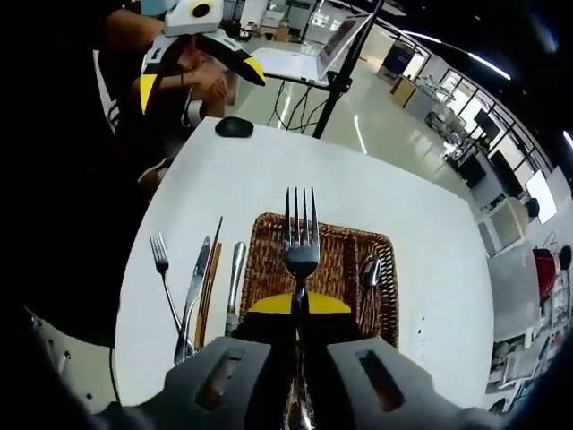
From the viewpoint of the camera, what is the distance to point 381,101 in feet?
11.935

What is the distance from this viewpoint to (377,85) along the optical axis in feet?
14.741

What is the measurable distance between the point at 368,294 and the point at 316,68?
2.102 feet

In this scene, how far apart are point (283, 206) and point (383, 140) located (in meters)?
2.738

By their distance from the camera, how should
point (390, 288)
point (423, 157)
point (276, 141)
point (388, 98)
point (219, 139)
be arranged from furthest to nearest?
point (388, 98), point (423, 157), point (276, 141), point (219, 139), point (390, 288)

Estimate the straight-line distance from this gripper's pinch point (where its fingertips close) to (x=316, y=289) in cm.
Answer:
18.3

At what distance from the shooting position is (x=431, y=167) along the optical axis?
8.778 ft

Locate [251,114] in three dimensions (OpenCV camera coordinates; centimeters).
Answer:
(-51.4, -105.6, 186.7)

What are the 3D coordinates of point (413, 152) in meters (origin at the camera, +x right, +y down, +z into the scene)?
(1.960, -0.960, 2.674)

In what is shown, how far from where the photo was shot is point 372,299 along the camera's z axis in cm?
30.5

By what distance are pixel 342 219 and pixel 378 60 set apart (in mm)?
7420

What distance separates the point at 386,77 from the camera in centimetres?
481.9

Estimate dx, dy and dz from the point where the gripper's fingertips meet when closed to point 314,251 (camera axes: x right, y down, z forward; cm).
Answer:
(0.1, -2.6, 0.4)

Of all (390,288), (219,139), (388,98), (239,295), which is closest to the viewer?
(239,295)

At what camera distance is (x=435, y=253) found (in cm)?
42.3

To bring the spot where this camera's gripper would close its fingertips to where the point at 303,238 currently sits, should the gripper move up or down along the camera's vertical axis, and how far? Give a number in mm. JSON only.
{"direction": "up", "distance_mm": 34}

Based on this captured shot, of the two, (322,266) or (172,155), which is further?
(172,155)

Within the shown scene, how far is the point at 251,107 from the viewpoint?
1954mm

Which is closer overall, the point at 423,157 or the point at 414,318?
the point at 414,318

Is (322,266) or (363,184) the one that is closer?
(322,266)

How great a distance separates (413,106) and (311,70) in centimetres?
483.9

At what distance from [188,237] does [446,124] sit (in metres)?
6.378

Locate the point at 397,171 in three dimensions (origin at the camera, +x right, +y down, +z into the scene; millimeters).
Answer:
(335, -126, 560)

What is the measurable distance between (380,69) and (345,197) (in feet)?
23.097

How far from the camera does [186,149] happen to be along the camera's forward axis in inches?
14.88

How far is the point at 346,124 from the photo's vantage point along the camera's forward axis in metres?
2.438

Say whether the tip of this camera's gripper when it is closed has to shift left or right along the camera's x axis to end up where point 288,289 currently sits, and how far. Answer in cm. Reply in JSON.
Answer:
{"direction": "left", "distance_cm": 2.5}
